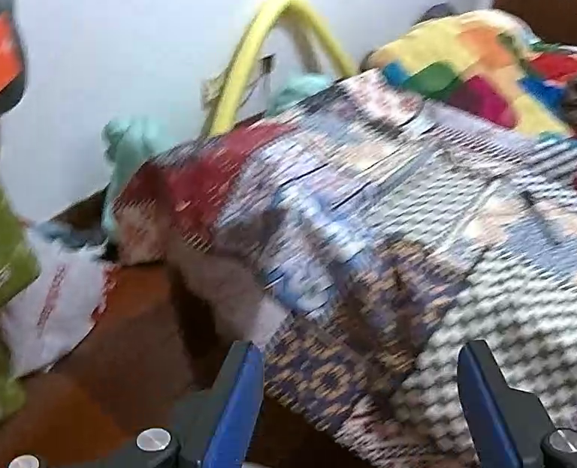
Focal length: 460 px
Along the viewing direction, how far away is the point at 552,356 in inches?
16.9
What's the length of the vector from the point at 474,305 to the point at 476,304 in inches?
0.1
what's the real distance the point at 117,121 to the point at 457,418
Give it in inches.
37.3
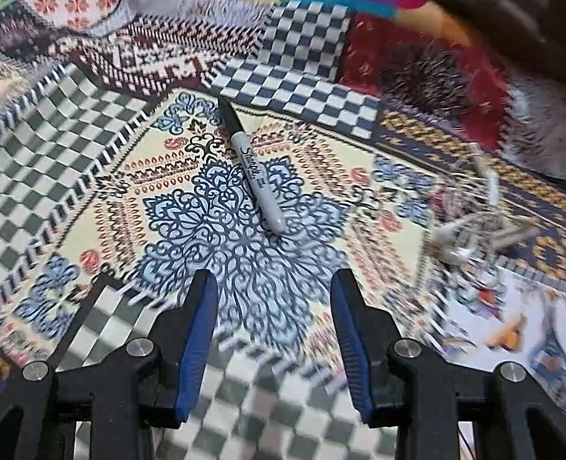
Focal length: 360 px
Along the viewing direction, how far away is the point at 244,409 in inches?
6.5
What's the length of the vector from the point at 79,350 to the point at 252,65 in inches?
10.9
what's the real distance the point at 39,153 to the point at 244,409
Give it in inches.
9.1
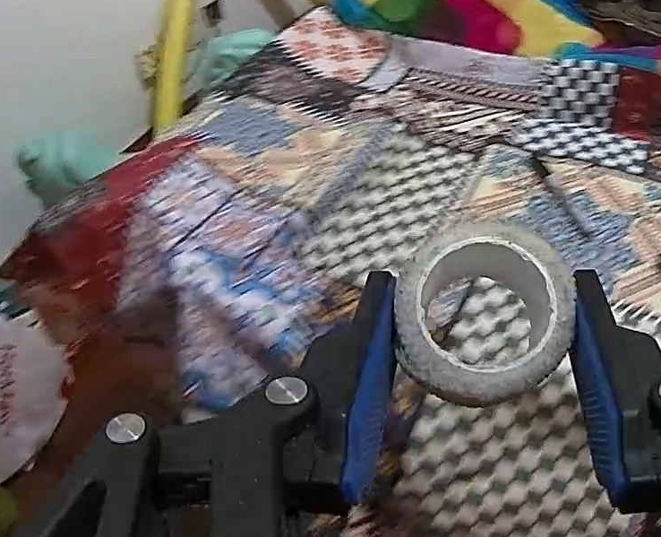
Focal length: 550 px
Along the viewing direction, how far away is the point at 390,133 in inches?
23.0
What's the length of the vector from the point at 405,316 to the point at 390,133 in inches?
19.9
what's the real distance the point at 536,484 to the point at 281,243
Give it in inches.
11.5
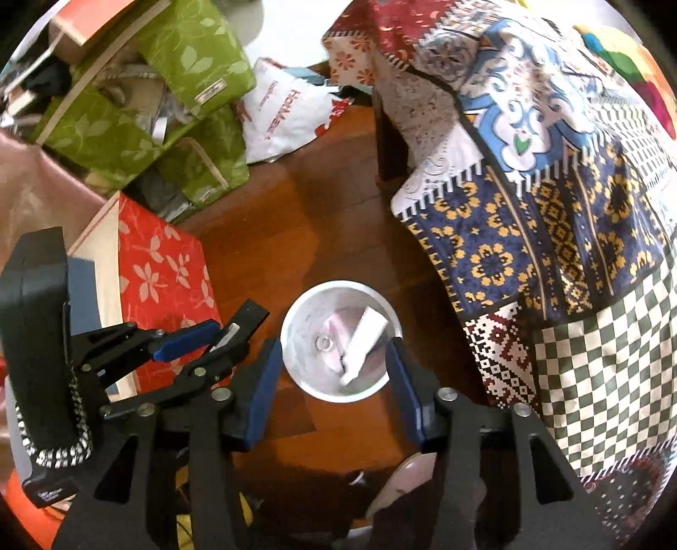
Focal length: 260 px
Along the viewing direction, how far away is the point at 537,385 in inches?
6.8
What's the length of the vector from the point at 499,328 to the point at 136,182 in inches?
32.9
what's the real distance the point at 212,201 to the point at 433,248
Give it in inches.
27.7
